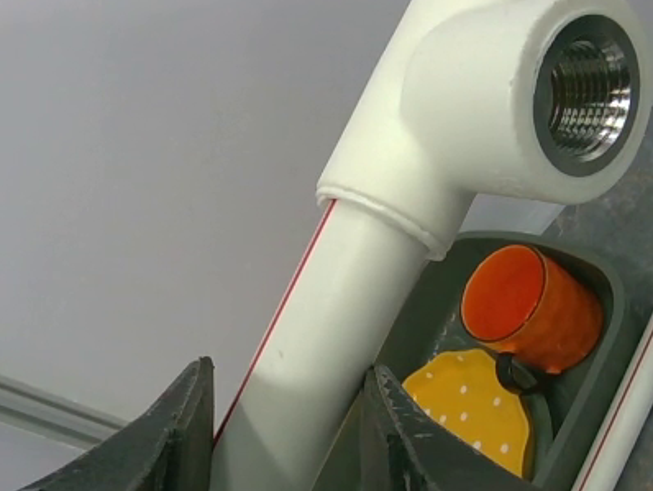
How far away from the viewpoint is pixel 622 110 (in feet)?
0.420

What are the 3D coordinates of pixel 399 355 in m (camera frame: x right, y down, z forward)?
(0.076, 0.115, 0.670)

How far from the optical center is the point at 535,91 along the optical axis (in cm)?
11.9

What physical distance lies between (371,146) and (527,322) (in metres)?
0.395

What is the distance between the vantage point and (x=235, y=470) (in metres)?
0.133

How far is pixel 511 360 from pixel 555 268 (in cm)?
8.1

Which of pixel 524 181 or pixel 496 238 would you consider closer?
pixel 524 181

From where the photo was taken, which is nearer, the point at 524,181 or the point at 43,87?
the point at 524,181

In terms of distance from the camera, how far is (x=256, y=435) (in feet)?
0.441

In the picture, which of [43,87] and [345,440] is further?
[345,440]

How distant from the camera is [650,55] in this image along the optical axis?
0.126 m

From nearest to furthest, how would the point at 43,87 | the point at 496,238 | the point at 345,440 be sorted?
the point at 43,87 → the point at 496,238 → the point at 345,440

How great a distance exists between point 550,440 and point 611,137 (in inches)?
16.83

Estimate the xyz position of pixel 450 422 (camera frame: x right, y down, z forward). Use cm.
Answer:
(11.4, 16.4, 58.6)

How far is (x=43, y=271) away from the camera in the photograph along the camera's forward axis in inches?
22.39

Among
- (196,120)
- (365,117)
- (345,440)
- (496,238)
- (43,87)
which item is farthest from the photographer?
(345,440)

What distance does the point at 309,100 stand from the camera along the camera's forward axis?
22.58 inches

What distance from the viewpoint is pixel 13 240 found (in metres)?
0.551

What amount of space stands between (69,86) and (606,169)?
0.481 metres

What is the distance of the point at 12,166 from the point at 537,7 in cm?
50.8

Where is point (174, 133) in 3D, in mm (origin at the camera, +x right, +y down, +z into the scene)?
(-130, -94, 553)

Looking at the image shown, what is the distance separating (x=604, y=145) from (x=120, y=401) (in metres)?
0.603

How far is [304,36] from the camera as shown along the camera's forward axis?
1.809ft
